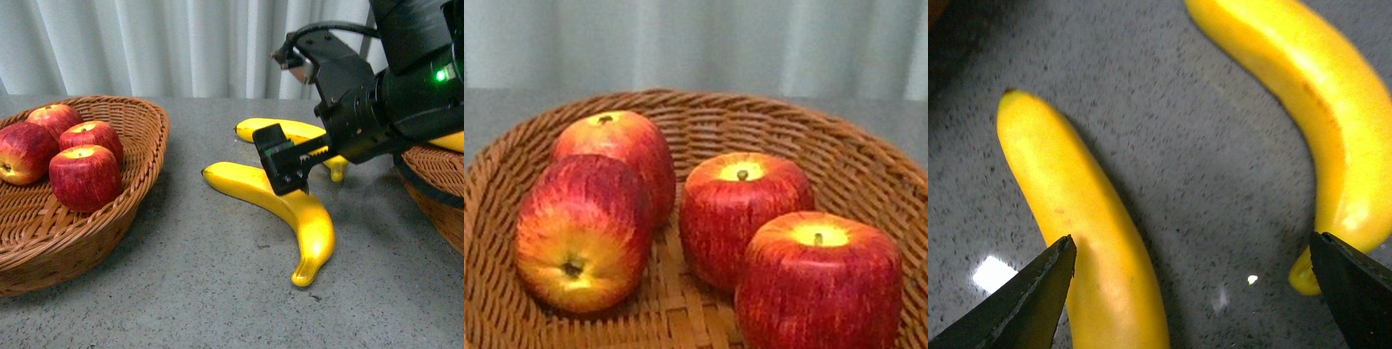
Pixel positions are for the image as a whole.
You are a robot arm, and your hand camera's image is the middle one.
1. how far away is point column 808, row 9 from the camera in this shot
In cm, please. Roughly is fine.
66 centimetres from the camera.
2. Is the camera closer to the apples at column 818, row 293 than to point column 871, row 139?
yes
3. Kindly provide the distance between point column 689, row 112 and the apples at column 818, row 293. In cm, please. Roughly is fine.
Approximately 22 centimetres.
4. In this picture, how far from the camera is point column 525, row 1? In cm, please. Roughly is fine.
Around 66 centimetres.
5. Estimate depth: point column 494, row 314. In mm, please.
About 285 millimetres.
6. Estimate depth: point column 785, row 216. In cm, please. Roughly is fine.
The depth is 31 centimetres.
